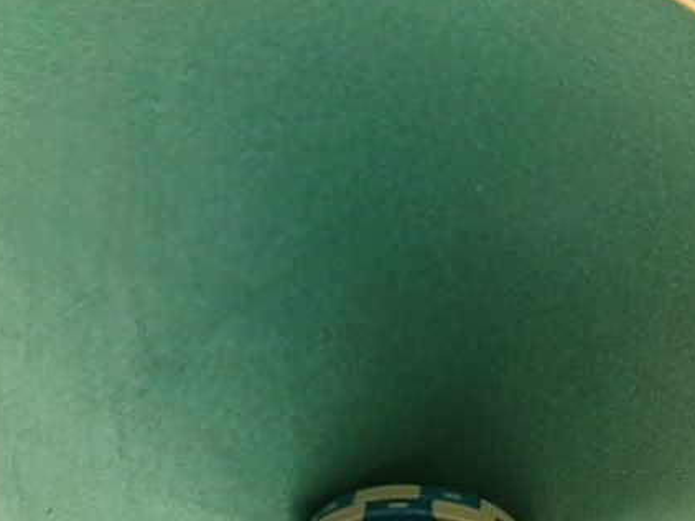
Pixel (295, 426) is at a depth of 8.8 cm.
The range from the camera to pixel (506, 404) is 8.3 cm.
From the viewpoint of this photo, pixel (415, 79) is 6.8 cm away.
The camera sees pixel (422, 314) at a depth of 7.9 cm.
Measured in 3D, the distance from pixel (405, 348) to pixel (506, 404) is 1.9 cm.
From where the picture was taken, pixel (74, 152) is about 7.6 cm away.
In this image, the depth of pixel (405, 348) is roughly 8.1 cm.
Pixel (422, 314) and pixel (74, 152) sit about 5.7 cm from each other.
